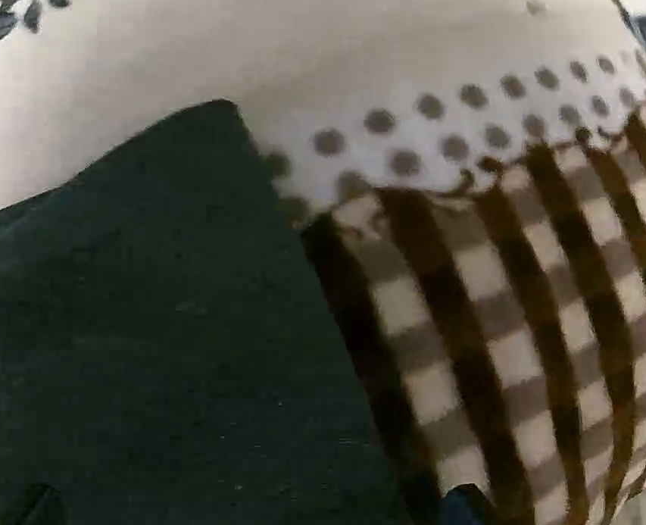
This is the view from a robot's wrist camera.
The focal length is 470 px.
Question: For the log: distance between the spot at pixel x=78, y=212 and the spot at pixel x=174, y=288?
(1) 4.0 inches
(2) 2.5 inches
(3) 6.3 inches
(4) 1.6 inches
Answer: 4

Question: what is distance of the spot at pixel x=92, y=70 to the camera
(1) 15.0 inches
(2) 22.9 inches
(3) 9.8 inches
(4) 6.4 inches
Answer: 4

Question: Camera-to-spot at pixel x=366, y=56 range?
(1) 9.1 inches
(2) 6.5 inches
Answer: 2

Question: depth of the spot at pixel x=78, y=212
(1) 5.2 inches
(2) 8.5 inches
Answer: 1

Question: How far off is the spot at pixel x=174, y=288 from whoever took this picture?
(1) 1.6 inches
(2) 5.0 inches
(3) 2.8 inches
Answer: 2

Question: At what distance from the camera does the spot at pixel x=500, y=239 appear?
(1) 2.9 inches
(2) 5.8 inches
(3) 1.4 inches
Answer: 2

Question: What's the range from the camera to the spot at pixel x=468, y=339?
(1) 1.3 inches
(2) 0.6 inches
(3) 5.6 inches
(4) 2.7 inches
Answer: 3

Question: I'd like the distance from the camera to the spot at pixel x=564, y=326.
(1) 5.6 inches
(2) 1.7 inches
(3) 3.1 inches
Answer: 1

